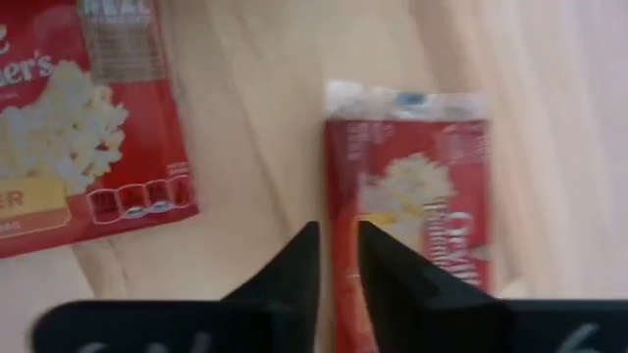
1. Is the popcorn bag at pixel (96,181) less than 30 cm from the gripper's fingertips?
yes
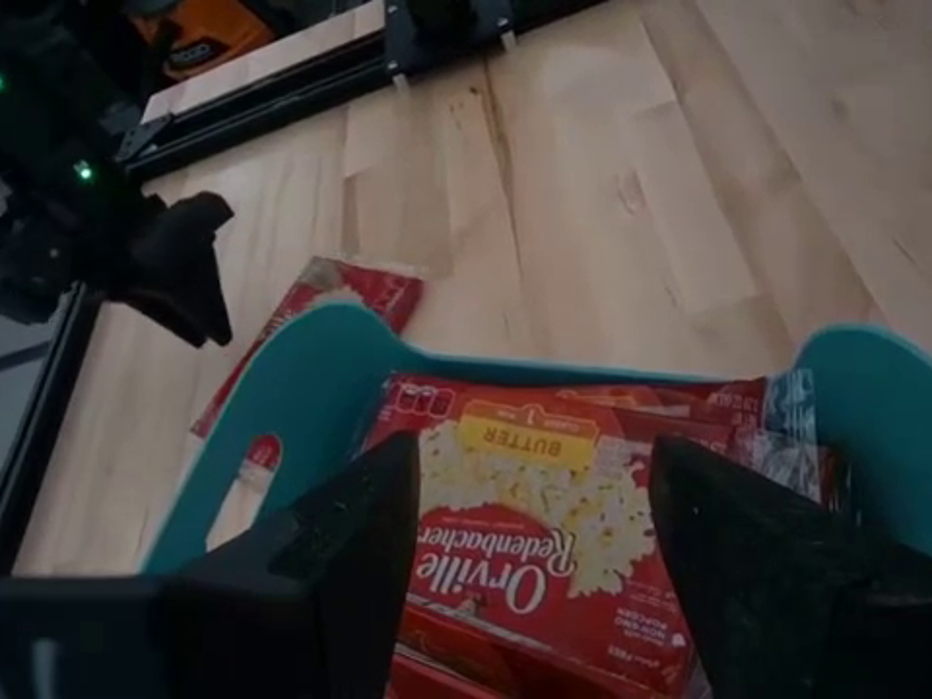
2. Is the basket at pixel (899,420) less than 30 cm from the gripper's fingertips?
yes
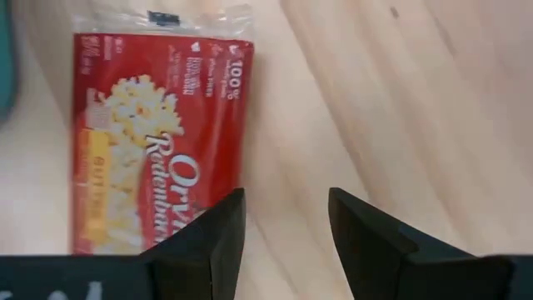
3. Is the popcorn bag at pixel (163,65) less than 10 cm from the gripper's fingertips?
yes
